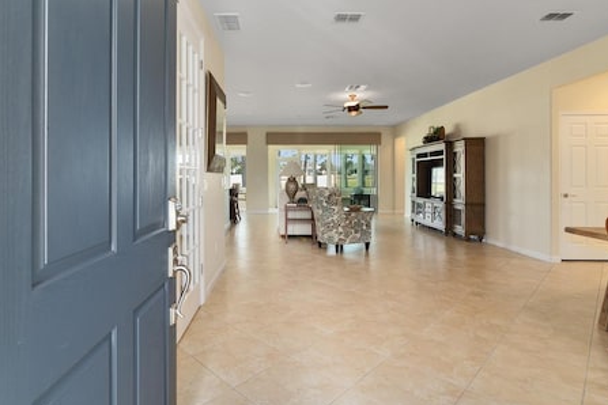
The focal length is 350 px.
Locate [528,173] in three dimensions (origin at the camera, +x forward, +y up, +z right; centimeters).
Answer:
(550, 47, 333)

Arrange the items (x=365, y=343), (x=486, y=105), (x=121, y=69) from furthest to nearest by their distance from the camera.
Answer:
(x=486, y=105) → (x=365, y=343) → (x=121, y=69)

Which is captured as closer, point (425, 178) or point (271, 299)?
point (271, 299)

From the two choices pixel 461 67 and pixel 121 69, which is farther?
pixel 461 67

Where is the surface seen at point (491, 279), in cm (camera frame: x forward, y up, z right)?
(431, -86, 214)

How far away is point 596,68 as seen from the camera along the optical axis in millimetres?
4292

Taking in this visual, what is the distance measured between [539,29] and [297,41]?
2.60 meters

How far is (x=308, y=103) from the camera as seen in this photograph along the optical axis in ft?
24.0

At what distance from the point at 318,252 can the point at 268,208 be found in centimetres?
546

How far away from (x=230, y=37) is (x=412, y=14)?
1.90 metres

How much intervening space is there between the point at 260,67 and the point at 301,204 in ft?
9.35

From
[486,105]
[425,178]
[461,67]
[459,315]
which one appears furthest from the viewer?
[425,178]

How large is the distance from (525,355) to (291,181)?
16.3 feet

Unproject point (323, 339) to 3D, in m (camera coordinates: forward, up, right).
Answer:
(2.68, -0.99, 0.12)

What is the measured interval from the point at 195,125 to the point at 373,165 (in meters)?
8.56

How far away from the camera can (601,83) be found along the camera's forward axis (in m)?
4.99

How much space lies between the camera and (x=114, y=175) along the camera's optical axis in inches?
32.8

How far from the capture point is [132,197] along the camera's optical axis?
94 centimetres

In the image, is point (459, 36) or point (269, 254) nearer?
point (459, 36)

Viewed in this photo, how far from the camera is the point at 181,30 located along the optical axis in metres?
2.40

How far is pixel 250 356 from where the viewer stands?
2388 millimetres

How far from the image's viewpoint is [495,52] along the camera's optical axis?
178 inches

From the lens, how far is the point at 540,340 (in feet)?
9.16
